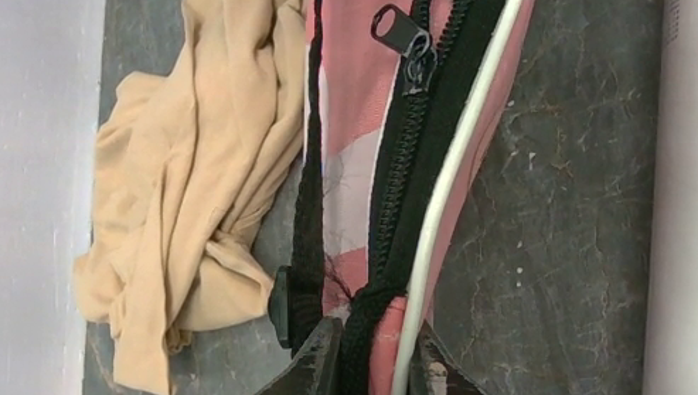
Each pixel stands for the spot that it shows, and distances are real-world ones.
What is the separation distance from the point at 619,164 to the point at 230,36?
25.2 centimetres

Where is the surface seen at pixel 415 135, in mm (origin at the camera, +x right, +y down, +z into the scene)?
(14, -12, 124)

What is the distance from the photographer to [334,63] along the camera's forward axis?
16.0 cm

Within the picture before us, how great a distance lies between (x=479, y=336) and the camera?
32.6cm

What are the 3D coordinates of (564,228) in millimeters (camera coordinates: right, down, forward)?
(110, 16, 305)

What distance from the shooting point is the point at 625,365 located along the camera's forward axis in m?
0.28

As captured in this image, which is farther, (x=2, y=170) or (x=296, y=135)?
(x=2, y=170)

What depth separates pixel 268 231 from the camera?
431 millimetres

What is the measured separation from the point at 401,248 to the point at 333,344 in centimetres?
2.3

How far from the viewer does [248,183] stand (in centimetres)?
40.3

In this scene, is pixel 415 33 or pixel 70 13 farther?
pixel 70 13

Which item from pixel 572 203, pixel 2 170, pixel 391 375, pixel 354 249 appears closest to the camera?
pixel 391 375

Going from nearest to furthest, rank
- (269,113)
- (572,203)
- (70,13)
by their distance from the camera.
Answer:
1. (572,203)
2. (269,113)
3. (70,13)

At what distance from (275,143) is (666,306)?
251 mm

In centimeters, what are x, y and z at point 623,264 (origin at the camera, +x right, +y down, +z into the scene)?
(13.2, 3.2, 28.6)

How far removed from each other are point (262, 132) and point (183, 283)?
0.12 m

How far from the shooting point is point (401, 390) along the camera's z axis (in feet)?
0.37

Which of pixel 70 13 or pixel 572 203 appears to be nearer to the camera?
pixel 572 203

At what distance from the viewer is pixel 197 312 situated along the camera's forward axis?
0.43 m

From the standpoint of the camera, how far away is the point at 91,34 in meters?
0.60

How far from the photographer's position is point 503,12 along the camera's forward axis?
125 millimetres

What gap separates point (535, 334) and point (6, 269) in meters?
0.46

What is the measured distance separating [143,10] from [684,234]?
47.8cm
